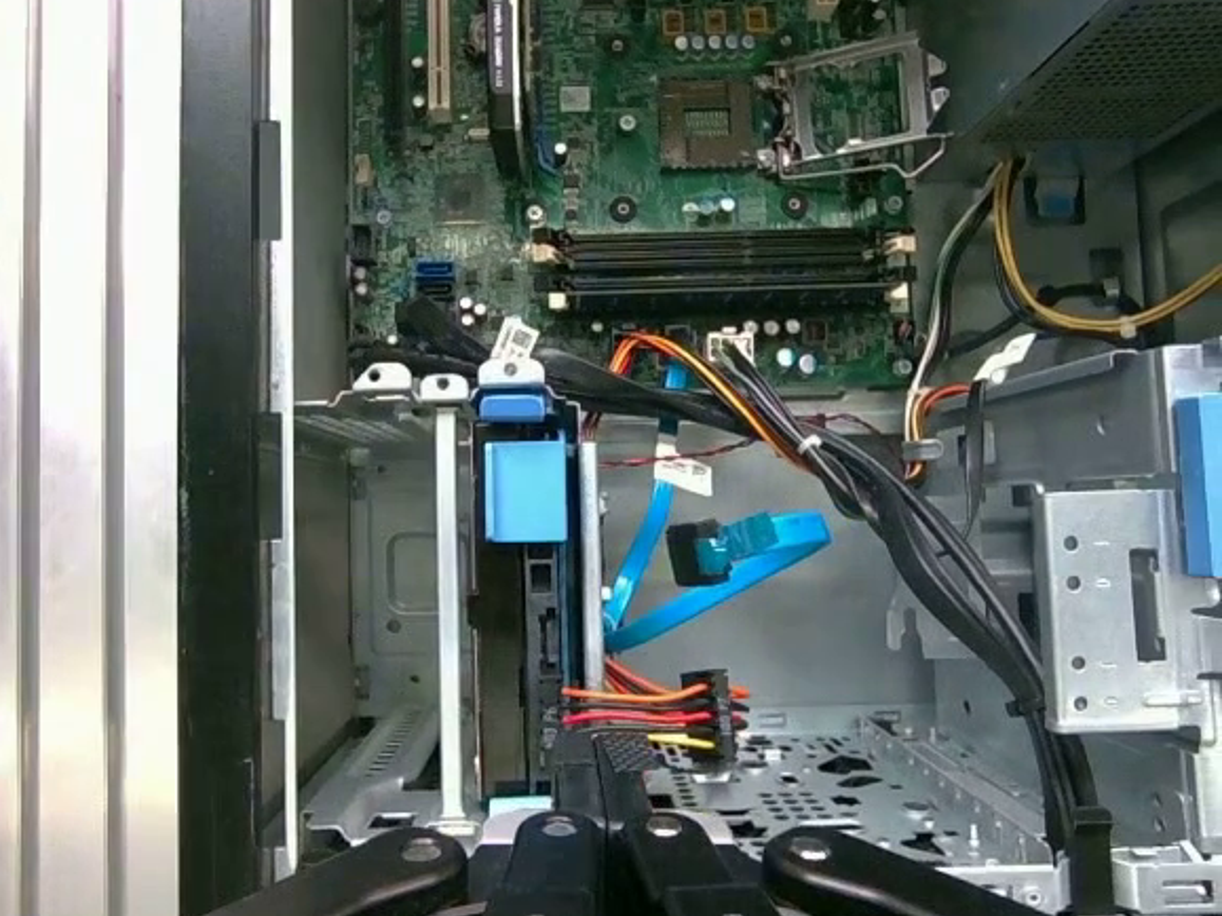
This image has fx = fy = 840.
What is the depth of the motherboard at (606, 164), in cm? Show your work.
Actual span ≈ 22.9 cm
Edge pixels: (353, 164), (891, 164)
Apparent span = 891 − 353 = 538 px
Distance from the camera = focal length × actual span / apparent span = 840 × 22.9 / 538 = 35.8 cm
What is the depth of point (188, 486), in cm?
20.4
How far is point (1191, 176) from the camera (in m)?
0.34
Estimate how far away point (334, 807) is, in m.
0.23
